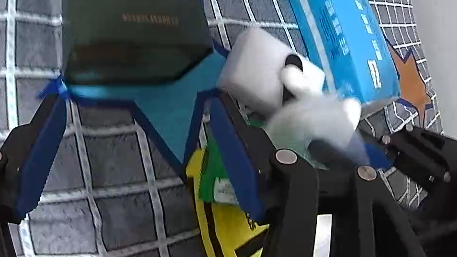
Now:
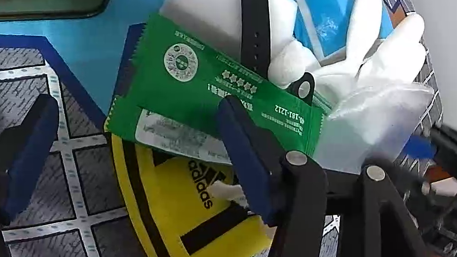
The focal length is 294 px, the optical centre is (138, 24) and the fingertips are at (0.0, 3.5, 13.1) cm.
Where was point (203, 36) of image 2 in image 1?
[252, 103]
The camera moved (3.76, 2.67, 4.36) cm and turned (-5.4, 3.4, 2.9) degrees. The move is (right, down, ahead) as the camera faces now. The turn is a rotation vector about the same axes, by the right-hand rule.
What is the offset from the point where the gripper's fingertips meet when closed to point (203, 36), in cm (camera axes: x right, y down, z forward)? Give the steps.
Match in image 1: (252, 103)
Lens distortion: too large to triangulate
Depth: about 16.0 cm
Right of the camera = (x - centre x) * depth / focal length = (203 - 138) * 16.0 / 294 = 3.5 cm
Down from the camera = (y - centre y) * depth / focal length = (36 - 24) * 16.0 / 294 = 0.7 cm
Offset = (right, down, depth) - fingertips = (3.5, 0.7, 16.0) - (0.0, 3.5, 13.1) = (3.5, -2.8, 2.9) cm
Would closing now pinch that exact spot? no
